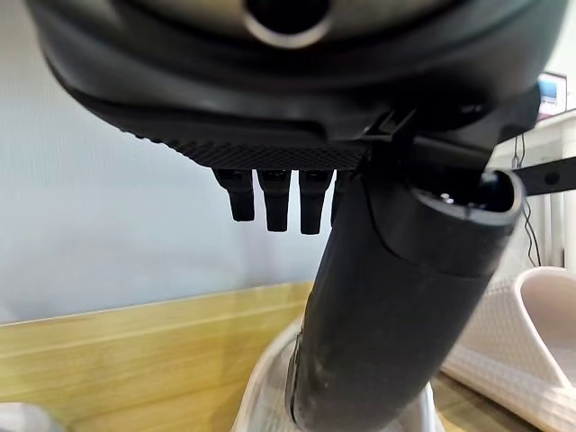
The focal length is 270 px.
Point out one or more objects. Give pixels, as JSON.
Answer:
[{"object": "wooden shelf", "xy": [136, 342]}]

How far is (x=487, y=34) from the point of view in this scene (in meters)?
0.039

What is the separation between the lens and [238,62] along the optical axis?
1.75 inches

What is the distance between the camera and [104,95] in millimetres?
50

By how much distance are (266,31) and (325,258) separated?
0.050 meters

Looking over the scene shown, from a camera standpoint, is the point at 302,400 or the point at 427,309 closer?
the point at 427,309

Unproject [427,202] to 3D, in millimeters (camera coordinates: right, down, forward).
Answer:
(23, -5, 50)

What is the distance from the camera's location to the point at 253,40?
42 mm

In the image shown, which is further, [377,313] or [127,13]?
[377,313]

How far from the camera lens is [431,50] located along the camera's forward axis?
4.1cm

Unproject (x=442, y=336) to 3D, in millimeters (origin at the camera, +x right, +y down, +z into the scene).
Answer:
(33, 26, 64)

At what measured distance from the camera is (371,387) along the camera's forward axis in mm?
76

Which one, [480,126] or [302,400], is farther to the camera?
[302,400]

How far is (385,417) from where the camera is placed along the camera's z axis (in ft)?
0.279

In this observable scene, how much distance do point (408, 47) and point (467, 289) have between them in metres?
0.047

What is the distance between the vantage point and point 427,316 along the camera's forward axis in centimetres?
6.0

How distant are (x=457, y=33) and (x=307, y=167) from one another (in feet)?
0.172
